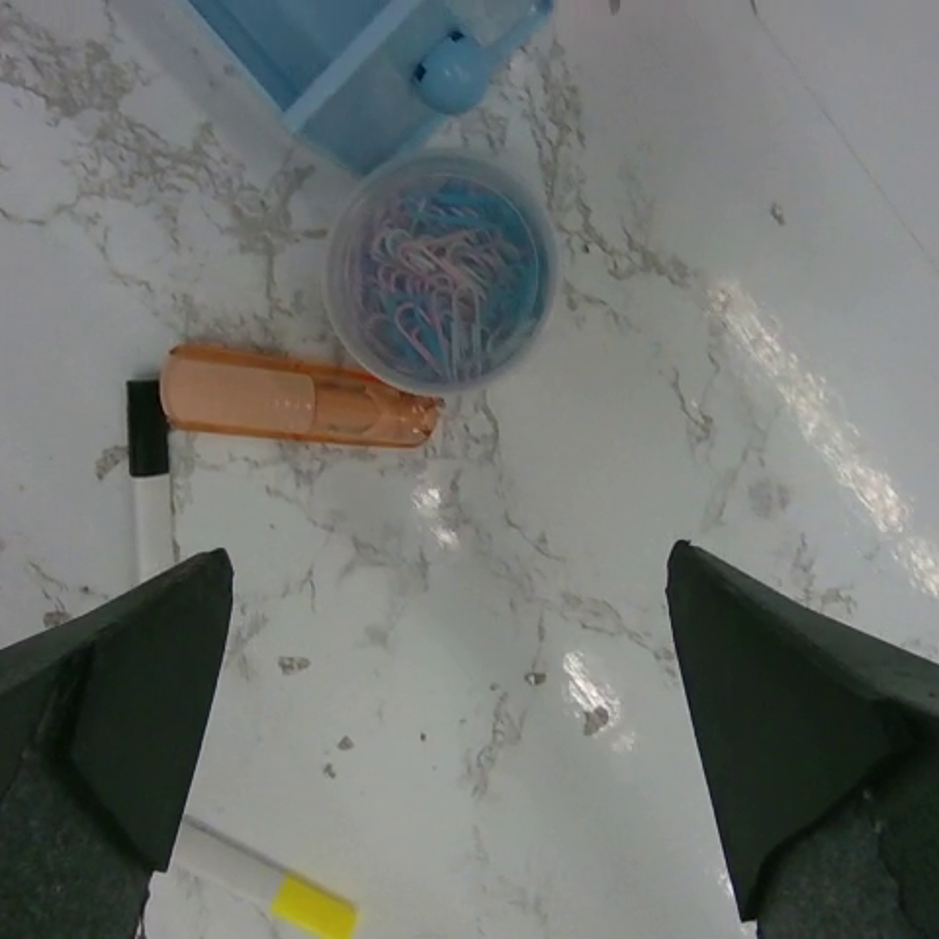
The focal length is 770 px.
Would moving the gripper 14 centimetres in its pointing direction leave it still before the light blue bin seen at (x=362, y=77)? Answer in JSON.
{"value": false}

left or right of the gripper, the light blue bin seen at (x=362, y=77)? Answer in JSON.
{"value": "left"}

